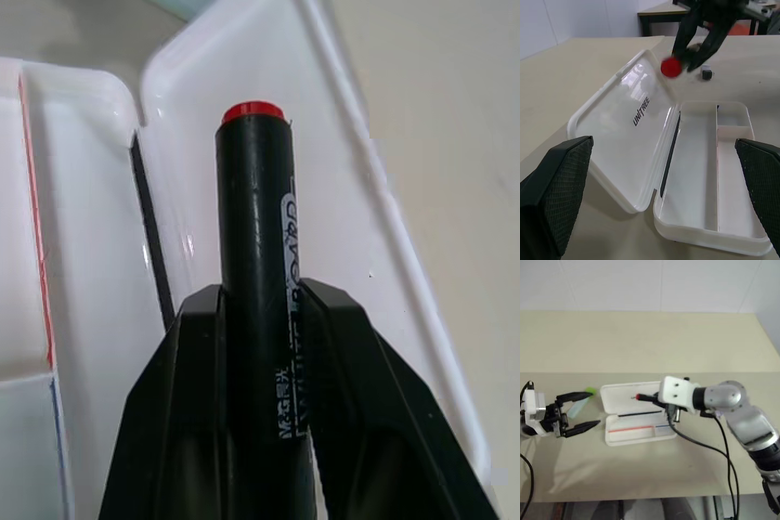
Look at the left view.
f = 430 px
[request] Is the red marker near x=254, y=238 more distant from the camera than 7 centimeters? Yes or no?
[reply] Yes
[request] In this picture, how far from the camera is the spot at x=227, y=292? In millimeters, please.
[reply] 92 millimeters
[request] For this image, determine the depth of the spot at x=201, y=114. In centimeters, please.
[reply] 17.9 centimeters
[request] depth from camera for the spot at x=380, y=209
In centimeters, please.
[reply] 13.7 centimeters
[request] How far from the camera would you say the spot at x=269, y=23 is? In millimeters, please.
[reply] 160 millimeters
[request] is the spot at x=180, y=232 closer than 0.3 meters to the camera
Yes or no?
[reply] Yes
